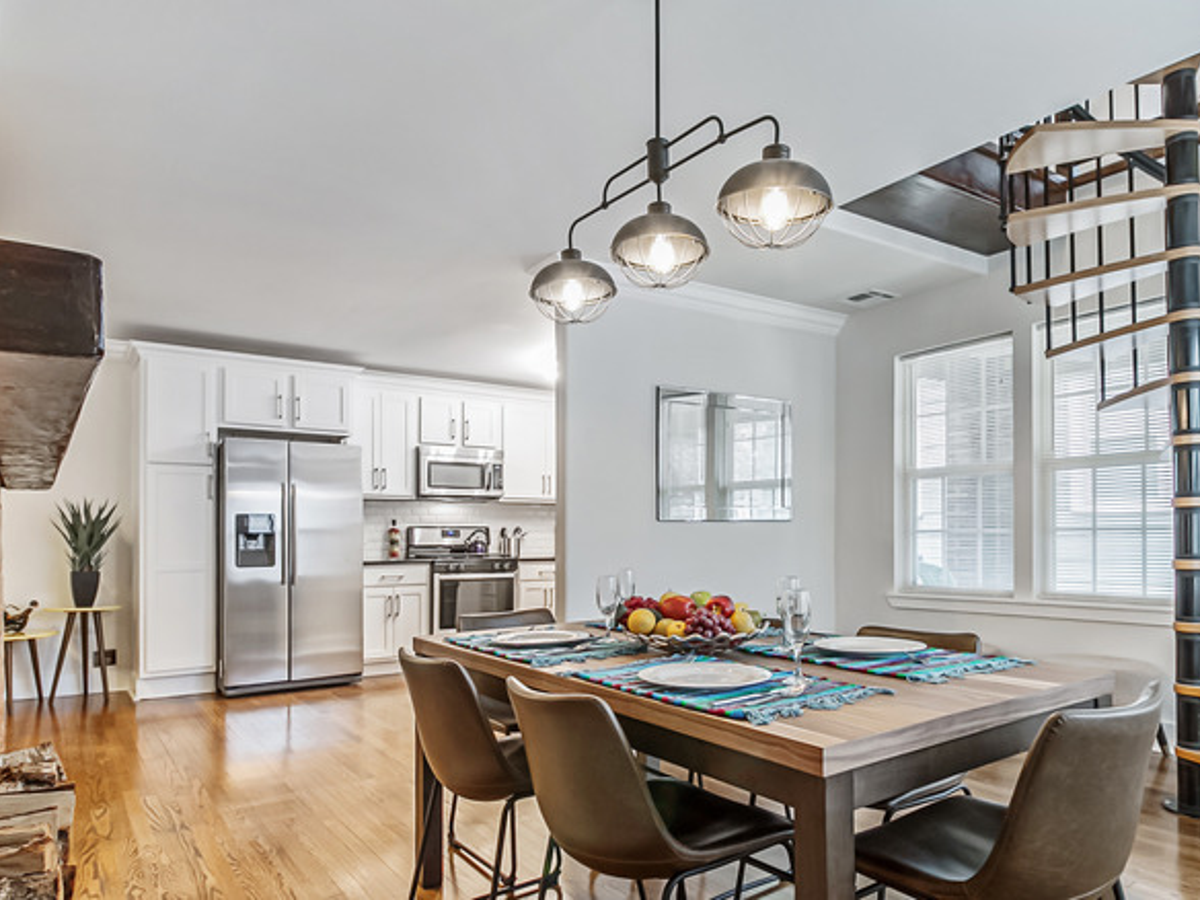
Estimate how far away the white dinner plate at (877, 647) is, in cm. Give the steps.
Edges: (812, 644), (927, 648)
Real size ≈ 30.5 cm
Apparent size = √((927 - 812)² + (648 - 644)²) = 115 px
Focal length ≈ 890 px
Depth = focal length × real size / apparent size = 890 × 30.5 / 115 = 236.0 cm
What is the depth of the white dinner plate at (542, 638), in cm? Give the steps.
Edges: (492, 639), (593, 639)
Real size ≈ 28.5 cm
Apparent size = 593 - 492 = 101 px
Depth = focal length × real size / apparent size = 890 × 28.5 / 101 = 251.1 cm
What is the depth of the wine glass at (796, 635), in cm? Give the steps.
Edges: (793, 579), (793, 691)
Real size ≈ 23.4 cm
Apparent size = 691 - 579 = 112 px
Depth = focal length × real size / apparent size = 890 × 23.4 / 112 = 185.9 cm
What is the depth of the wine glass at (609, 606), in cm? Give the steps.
Edges: (606, 574), (612, 630)
Real size ≈ 16.3 cm
Apparent size = √((612 - 606)² + (630 - 574)²) = 56 px
Depth = focal length × real size / apparent size = 890 × 16.3 / 56 = 259.1 cm
